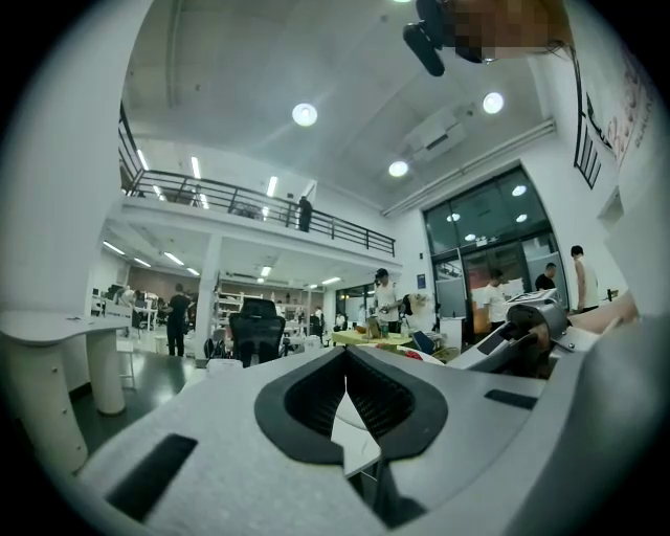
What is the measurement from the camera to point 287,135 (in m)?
3.436

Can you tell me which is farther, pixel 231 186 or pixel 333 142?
pixel 333 142

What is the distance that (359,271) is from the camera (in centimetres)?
530.7

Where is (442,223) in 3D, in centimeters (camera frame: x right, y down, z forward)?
(354.5, -154.8, 479.3)

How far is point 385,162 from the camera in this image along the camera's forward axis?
4442mm

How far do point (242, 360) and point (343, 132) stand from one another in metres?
5.195

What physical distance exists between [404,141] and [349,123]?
1.673 meters

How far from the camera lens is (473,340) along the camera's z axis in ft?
11.071

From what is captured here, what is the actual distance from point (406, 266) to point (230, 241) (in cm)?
537.5

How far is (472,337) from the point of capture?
3.405m

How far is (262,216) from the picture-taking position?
3539mm

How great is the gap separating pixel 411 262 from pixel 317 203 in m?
3.726

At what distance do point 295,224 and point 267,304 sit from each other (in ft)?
9.956

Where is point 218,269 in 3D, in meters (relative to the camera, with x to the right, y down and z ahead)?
(-2.403, 0.024, 2.708)

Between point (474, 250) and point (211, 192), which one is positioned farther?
point (474, 250)

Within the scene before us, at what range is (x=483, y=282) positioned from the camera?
11.490 ft

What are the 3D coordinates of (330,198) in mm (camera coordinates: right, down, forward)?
(-293, -2316, 4971)

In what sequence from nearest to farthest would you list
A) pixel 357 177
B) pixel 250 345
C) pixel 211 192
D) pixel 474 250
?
pixel 250 345 → pixel 211 192 → pixel 474 250 → pixel 357 177

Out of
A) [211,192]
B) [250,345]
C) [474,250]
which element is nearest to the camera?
[250,345]

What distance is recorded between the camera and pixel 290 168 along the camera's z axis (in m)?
4.409

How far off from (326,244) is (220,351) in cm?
321.0

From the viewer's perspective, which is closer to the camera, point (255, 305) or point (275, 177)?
point (255, 305)

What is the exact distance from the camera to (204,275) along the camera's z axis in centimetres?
245.4
